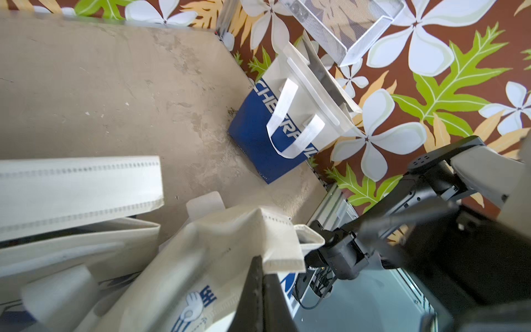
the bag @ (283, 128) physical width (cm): 26.0
